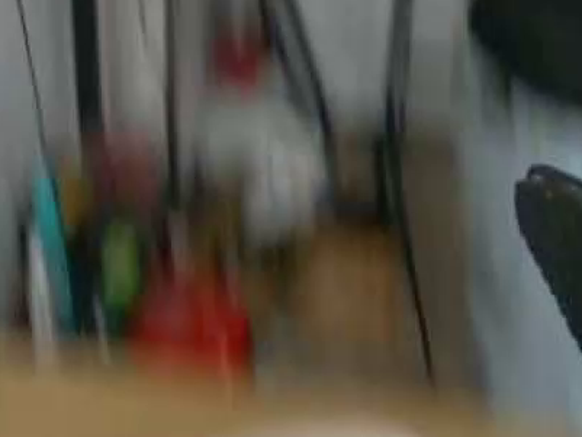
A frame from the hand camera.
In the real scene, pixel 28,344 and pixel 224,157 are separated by 1.10 m, point to point.
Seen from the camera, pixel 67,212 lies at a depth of 1.23 m.
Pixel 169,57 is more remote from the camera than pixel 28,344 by 0.77 m.
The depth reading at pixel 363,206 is 2.50 m.
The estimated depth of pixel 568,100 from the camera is 0.97 m.
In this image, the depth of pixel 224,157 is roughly 2.10 m.
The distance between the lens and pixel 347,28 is 3.15 m.
